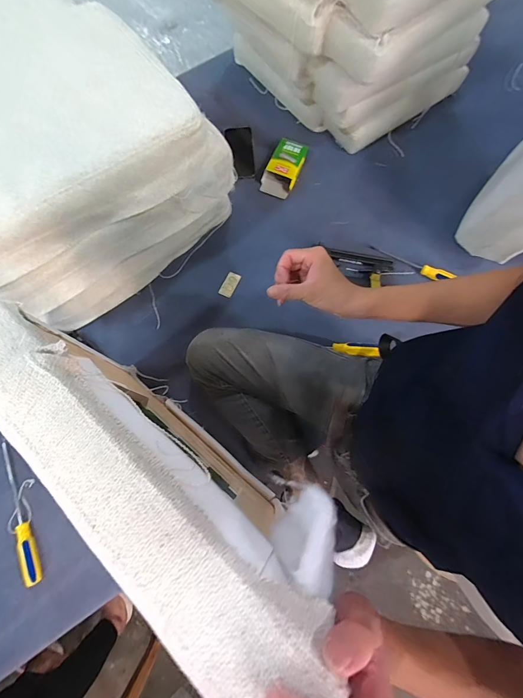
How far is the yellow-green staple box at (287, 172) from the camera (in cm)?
86.2
